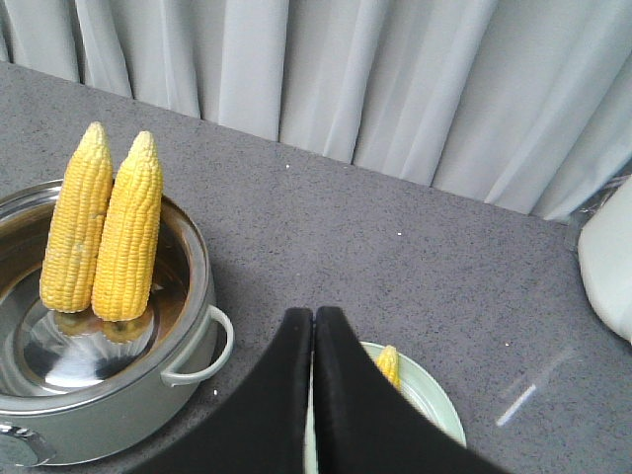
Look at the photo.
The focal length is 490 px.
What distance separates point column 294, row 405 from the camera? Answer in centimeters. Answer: 7.5cm
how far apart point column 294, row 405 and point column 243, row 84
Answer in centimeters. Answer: 68.5cm
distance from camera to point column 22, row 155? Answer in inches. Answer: 26.8in
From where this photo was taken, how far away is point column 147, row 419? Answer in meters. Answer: 0.406m
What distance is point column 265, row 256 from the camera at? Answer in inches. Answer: 24.1in
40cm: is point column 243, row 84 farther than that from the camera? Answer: yes
